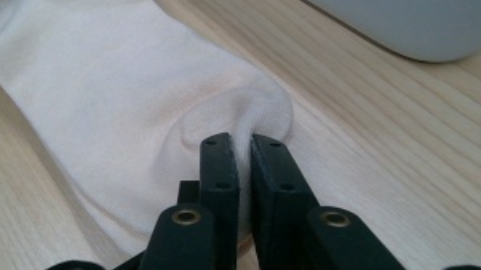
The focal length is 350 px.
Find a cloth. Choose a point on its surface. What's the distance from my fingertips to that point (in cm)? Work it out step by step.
Where the fingertips would meet: at (239, 171), depth ≈ 11.2 cm
Cloth: at (123, 88), depth ≈ 14.6 cm
Ahead = object depth - fingertip depth = 14.6 - 11.2 = 3.4 cm
Right of the fingertips ≈ -4.6 cm
Down from the fingertips ≈ -3.3 cm
Total distance = sqrt(ahead^2 + right^2 + down^2) = sqrt(3.4^2 + (-4.6)^2 + (-3.3)^2) = 6.6 cm
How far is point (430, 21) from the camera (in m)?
0.134
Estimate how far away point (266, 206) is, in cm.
7.9
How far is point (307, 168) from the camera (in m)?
0.138
